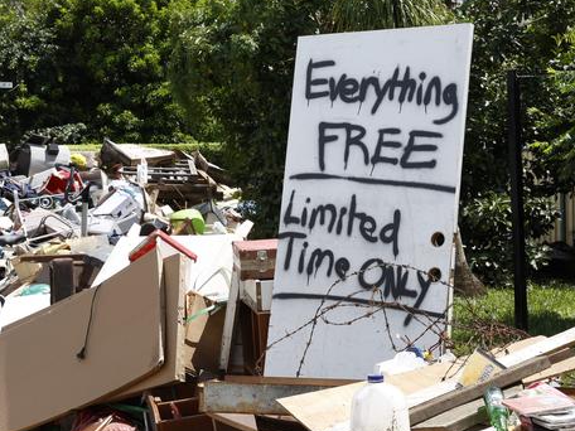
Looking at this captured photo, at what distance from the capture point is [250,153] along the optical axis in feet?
44.7

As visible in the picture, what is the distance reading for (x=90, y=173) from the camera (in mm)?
20565

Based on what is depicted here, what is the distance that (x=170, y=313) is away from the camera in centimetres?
594

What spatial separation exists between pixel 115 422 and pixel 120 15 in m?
29.8

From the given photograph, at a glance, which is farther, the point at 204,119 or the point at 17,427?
the point at 204,119

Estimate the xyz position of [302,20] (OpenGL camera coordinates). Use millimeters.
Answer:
(170, 2294, -13066)

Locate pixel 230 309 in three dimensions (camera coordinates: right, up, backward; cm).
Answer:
(-33, -53, -630)

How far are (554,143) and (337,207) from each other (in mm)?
4637

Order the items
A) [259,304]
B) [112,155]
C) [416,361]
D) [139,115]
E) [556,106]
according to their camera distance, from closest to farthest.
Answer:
[416,361] → [259,304] → [556,106] → [112,155] → [139,115]

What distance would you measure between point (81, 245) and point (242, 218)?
2.28 metres

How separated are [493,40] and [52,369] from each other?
7720 mm

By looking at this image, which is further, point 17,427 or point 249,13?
point 249,13

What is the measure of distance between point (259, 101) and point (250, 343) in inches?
284

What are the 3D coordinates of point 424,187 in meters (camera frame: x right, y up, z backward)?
(0.67, 0.14, -5.45)

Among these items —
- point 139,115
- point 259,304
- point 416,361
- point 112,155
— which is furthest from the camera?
point 139,115

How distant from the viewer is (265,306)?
6102mm

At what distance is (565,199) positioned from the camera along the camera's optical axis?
14.0 metres

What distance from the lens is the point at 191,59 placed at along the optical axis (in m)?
13.6

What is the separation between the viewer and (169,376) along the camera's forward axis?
18.9 ft

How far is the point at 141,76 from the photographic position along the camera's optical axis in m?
33.9

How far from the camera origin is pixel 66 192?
19.8 metres

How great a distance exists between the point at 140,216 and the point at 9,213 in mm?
2995

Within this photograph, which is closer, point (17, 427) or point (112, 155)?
point (17, 427)
